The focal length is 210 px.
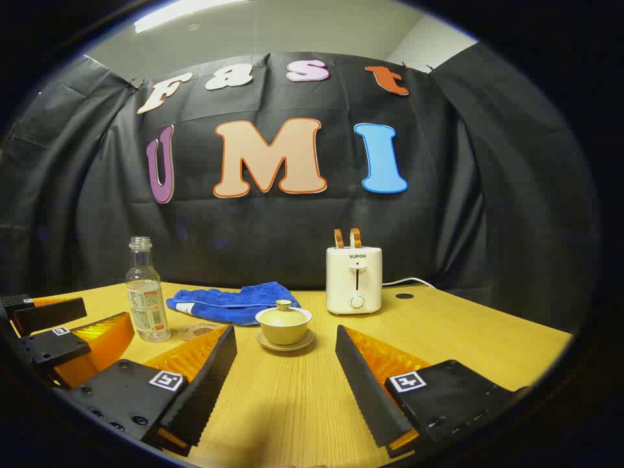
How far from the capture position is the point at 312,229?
68.1cm

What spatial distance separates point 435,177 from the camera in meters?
0.664

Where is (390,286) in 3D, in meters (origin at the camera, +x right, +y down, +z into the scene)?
(0.293, 0.218, 0.708)

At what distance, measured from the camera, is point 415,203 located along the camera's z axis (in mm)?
670

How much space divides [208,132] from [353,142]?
1.815ft

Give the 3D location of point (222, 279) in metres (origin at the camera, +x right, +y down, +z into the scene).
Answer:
(-0.330, 0.193, 0.701)

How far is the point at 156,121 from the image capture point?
2.101 feet

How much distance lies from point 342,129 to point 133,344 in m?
0.914

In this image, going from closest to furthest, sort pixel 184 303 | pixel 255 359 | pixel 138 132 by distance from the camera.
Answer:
1. pixel 255 359
2. pixel 184 303
3. pixel 138 132

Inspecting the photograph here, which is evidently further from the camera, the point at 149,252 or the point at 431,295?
the point at 431,295

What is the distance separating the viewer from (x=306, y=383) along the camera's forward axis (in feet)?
0.651

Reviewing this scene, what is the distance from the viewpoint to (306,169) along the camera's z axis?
665 millimetres

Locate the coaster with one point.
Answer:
(199, 332)

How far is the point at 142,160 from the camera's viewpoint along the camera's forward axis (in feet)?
2.120

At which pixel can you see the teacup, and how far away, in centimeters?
(284, 323), 28.4 centimeters

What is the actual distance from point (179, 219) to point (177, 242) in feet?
0.336

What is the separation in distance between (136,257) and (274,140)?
1.986ft

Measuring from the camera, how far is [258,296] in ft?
1.582

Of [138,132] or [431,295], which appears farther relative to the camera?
[138,132]

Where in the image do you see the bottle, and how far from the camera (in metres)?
(145,292), 0.243 metres
